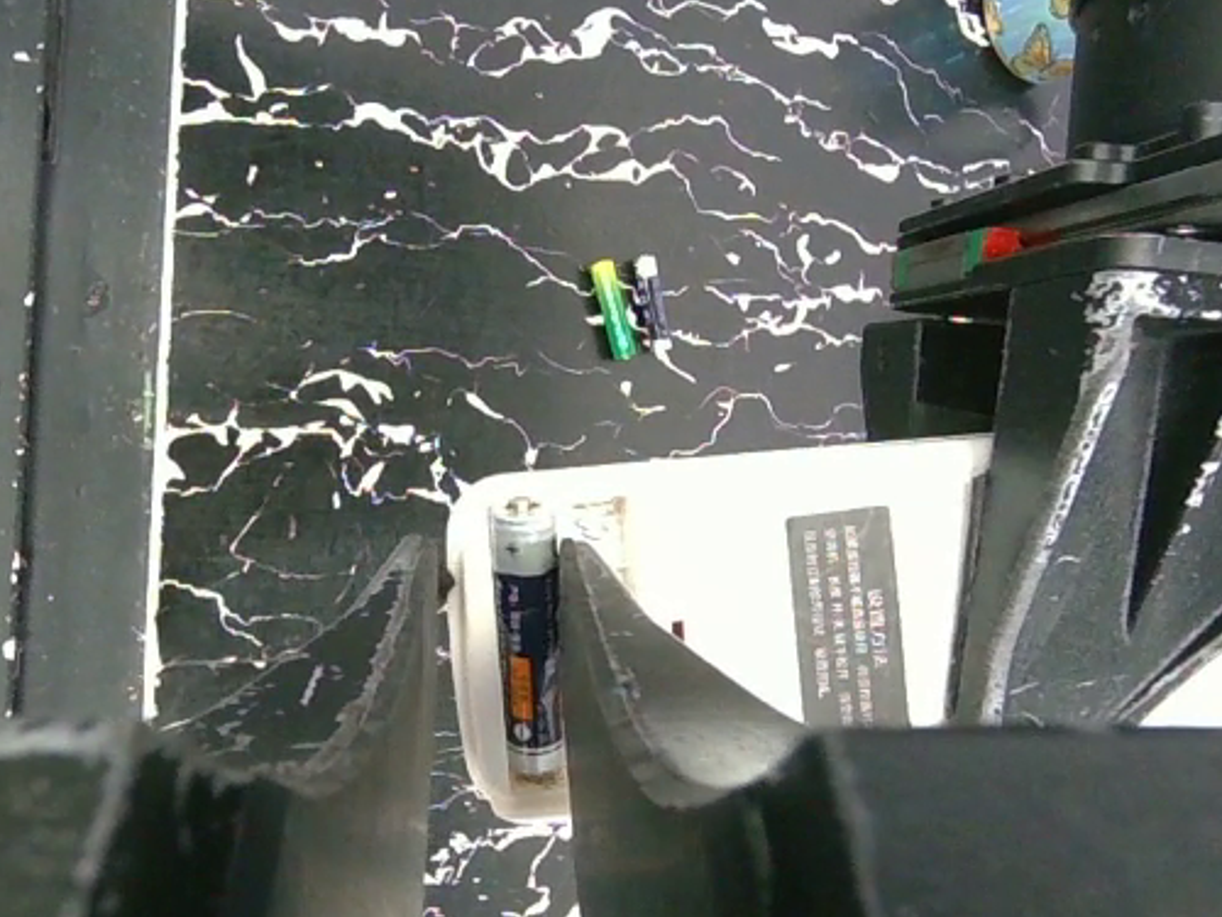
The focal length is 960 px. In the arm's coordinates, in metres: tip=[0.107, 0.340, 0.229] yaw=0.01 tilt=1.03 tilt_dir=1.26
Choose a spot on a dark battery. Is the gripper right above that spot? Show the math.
Dark battery: pixel (526, 661)
Where the gripper would land: (501, 563)
Gap right in the picture ≈ 0.001 m
Gap up in the picture ≈ -0.014 m
Picture right, in the arm's axes = (cos(yaw), sin(yaw)) = (cos(0.01), sin(0.01)) = (1.000, 0.010)
Picture up, in the arm's axes = (-sin(yaw), cos(yaw)) = (-0.010, 1.000)
Move = gap right × picture right + gap up × picture up = 0.001 × (1.000, 0.010) + (-0.014) × (-0.010, 1.000) = (0.001, -0.014) m
Goal = tip + move = (0.107, 0.340) + (0.001, -0.014) = (0.108, 0.326) m
Distance to move = √(0.001² + (-0.014)²) = 0.014 m
Lined up (within 0.02 m)? 0.014 < 0.02, so yes
